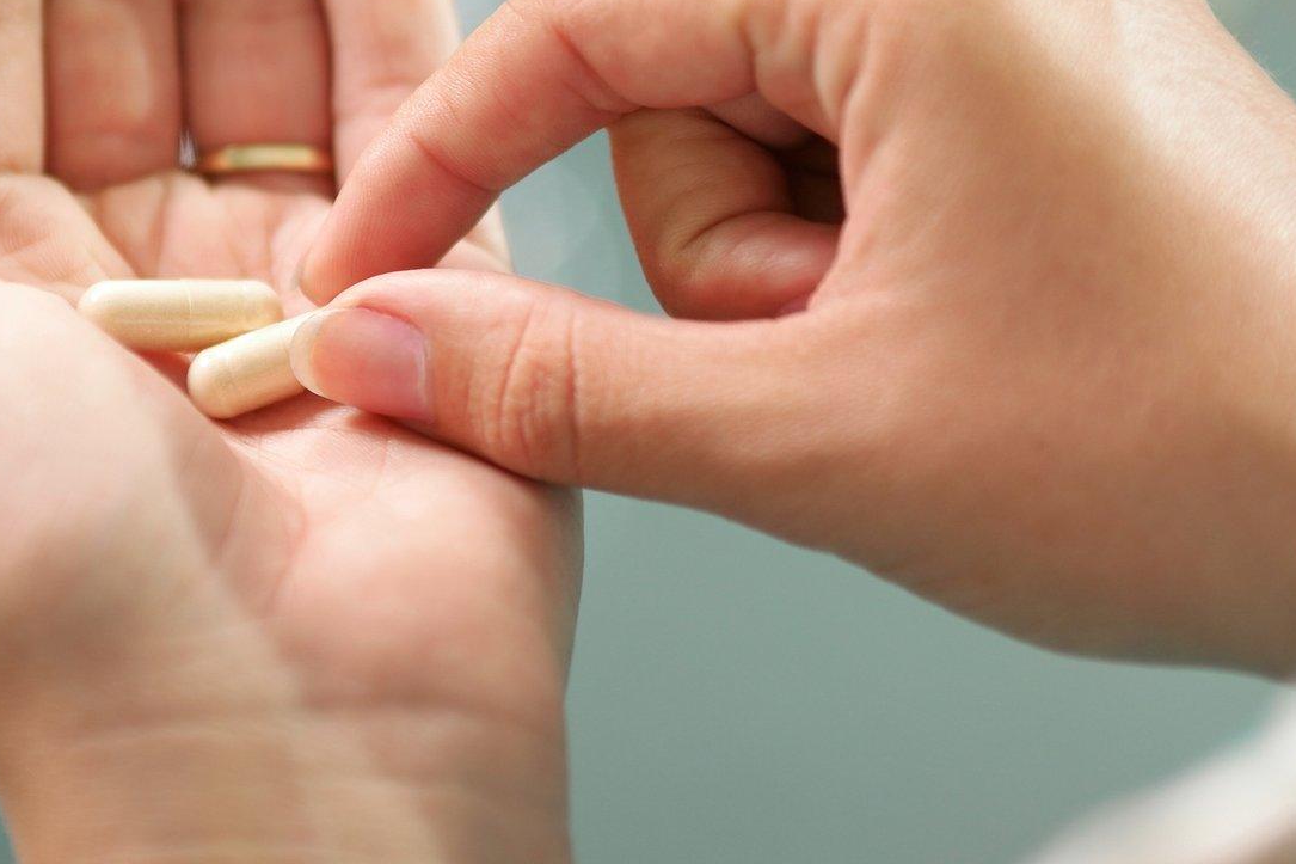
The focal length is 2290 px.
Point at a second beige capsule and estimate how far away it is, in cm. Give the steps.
Location: (179, 311)
Opposite edges: (79, 311), (280, 311)
Size in the image = 280 - 79 = 201 px
True size: about 2.2 cm
Depth = focal length * true size / size in the image = 2290 * 2.2 / 201 = 25.1 cm
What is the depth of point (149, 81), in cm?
29.7
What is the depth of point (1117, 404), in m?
0.196
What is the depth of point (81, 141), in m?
0.290
